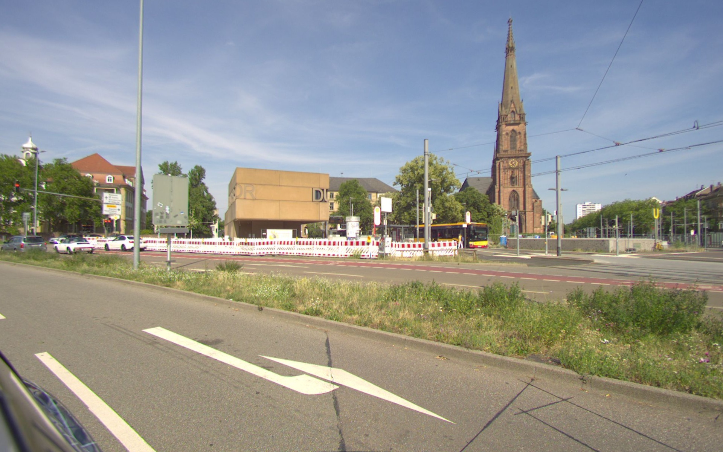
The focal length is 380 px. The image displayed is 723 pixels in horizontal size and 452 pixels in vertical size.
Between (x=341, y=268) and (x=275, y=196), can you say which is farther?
(x=275, y=196)

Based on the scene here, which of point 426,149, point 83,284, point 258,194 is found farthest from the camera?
point 258,194

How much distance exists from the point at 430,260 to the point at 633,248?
95.0 feet

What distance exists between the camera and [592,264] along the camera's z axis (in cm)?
2125

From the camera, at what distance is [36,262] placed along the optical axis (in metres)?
19.7

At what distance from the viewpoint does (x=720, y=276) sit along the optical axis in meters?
14.1

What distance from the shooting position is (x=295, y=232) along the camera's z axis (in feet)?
134

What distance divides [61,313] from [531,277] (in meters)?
13.2

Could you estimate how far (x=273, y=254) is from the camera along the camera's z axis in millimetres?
26747

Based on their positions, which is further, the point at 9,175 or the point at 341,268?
the point at 9,175

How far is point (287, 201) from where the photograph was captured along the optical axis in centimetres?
3673

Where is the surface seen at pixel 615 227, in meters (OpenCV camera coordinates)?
(22.88, 0.22, 33.18)

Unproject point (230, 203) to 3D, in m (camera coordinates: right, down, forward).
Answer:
(-14.26, -2.32, 42.60)

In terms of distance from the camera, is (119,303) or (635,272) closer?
(119,303)

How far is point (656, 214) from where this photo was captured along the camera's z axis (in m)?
39.1

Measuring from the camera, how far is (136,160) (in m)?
13.7

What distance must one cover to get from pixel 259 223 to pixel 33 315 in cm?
3255

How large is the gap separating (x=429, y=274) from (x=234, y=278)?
23.4 feet

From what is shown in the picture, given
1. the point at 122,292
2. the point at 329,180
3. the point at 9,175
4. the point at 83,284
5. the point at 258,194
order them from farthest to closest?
the point at 9,175, the point at 329,180, the point at 258,194, the point at 83,284, the point at 122,292

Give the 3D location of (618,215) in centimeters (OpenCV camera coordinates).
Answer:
(2306, -77, 3301)

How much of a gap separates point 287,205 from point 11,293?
89.8ft

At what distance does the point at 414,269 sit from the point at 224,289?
9.37m

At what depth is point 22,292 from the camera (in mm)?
9735
